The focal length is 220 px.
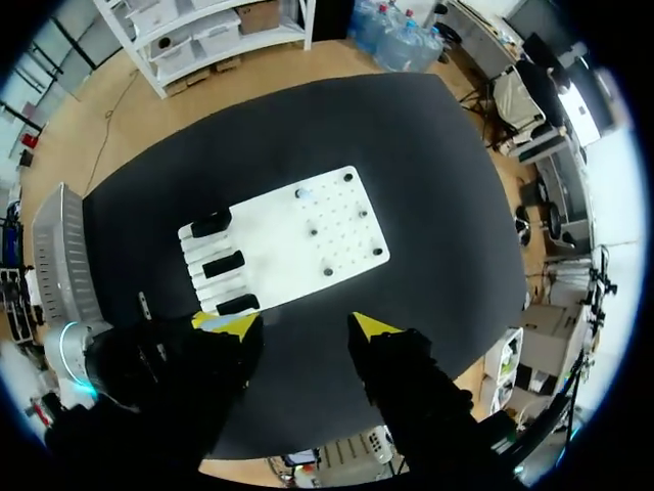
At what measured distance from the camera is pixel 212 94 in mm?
1094

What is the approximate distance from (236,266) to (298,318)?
119 mm

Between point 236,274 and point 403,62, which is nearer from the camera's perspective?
point 236,274

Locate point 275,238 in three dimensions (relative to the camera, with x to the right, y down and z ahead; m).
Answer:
(-0.055, 0.000, 0.306)

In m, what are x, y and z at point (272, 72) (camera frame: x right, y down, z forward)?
(-0.286, -1.145, 1.143)

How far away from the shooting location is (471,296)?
0.335 metres

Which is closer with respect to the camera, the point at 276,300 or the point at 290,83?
the point at 276,300

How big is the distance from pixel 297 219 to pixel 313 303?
0.409 feet

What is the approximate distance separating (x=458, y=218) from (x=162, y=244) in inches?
20.76

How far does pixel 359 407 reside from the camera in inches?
11.76

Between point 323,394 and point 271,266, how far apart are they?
237mm

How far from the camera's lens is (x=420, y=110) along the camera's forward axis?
359 millimetres

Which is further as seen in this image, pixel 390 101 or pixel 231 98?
pixel 231 98

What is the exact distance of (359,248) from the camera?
31.5 centimetres

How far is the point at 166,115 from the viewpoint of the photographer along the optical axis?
41.57 inches

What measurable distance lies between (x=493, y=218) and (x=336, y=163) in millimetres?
370

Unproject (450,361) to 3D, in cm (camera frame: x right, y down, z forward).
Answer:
(27.5, 24.8, 32.0)

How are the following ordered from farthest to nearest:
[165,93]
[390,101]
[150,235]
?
1. [165,93]
2. [390,101]
3. [150,235]

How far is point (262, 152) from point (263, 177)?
44 mm

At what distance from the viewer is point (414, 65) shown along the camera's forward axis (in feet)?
3.582

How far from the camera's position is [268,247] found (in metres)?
0.304

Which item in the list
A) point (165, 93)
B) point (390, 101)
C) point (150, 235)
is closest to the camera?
point (150, 235)

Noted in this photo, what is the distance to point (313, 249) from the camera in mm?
309
